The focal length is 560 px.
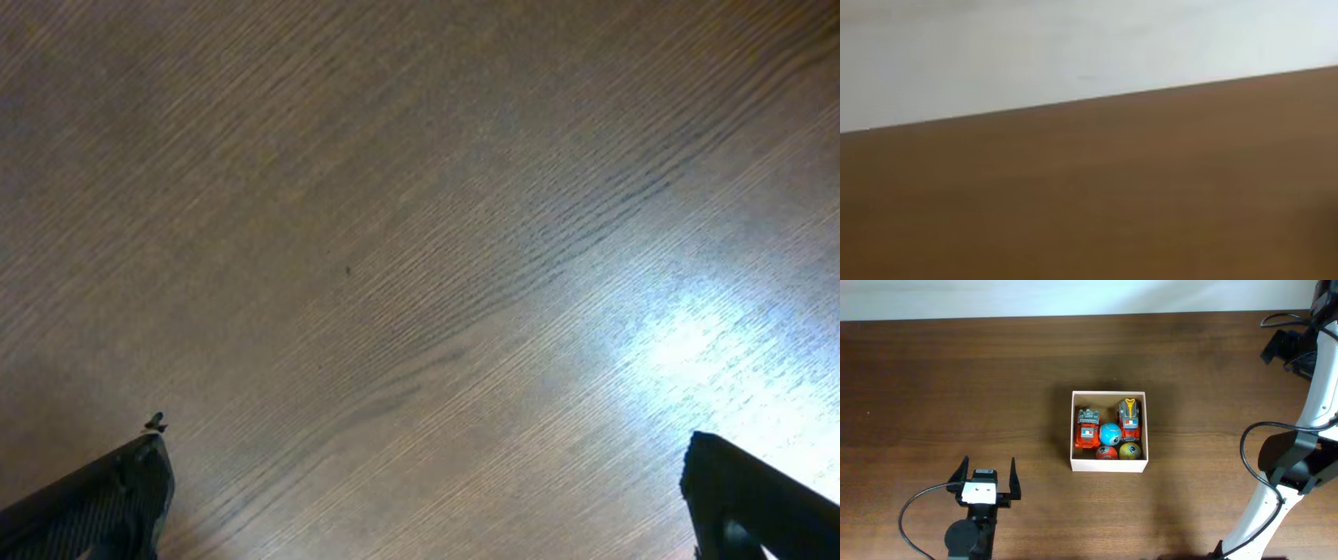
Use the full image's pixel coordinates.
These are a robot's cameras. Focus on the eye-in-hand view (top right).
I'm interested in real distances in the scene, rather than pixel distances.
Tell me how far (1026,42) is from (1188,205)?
11.24 inches

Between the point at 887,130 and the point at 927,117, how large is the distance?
0.149 ft

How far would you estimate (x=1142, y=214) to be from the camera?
42.2 cm

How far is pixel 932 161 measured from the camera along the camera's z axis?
56.9cm

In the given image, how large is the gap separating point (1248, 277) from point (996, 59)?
1.274 ft

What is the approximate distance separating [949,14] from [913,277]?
30.4cm

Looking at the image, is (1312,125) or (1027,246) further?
(1312,125)

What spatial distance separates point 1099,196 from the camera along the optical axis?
455 millimetres

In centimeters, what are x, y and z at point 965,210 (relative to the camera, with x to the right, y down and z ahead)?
(-10.1, 5.8, 47.4)

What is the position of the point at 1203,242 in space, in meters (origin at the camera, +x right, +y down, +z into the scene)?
(0.080, 0.071, 0.379)

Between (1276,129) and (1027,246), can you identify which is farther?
(1276,129)

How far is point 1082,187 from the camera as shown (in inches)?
18.66

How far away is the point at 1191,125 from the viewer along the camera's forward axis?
1.770ft

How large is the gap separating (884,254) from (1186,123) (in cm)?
29.1

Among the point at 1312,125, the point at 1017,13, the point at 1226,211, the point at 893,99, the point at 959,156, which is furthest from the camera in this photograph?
the point at 893,99

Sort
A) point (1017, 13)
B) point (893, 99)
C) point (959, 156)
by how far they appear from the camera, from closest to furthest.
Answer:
point (959, 156)
point (1017, 13)
point (893, 99)

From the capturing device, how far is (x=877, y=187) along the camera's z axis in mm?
541

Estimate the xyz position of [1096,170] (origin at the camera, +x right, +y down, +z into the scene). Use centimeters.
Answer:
(0.8, 2.7, 49.4)

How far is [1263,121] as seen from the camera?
1.697 ft

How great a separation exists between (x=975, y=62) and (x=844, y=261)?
26.6cm

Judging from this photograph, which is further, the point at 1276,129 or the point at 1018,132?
the point at 1018,132

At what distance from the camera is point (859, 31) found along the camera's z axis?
62.2 centimetres

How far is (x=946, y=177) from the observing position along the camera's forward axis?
534mm
